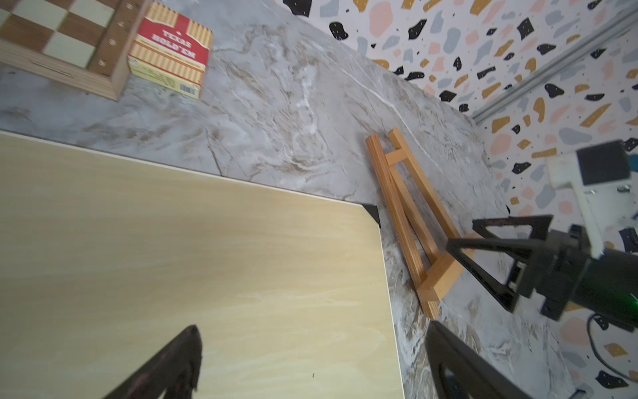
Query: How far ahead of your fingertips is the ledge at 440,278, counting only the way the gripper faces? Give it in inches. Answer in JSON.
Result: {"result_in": 7.1}
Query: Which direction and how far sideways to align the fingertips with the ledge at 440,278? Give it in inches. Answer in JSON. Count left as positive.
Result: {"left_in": -7.1}
